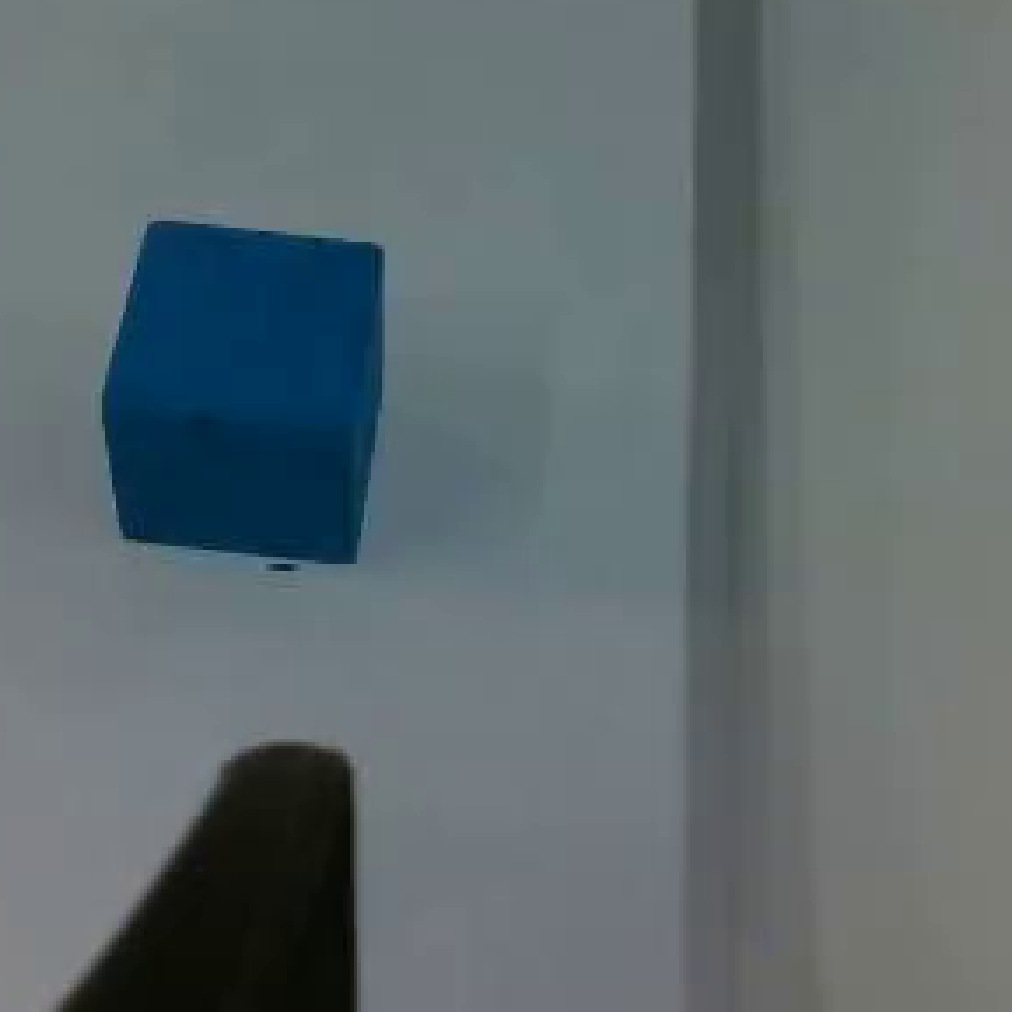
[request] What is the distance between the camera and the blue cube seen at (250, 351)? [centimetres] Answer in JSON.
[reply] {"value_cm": 41.5}
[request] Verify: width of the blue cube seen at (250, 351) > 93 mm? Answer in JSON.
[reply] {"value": false}
